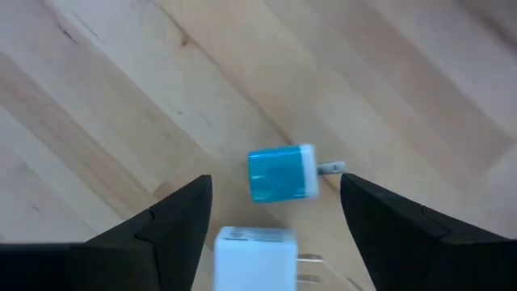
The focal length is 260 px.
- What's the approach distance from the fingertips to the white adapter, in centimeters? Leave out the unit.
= 1.7
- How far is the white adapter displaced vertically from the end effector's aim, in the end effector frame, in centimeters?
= down by 5.0
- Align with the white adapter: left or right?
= left
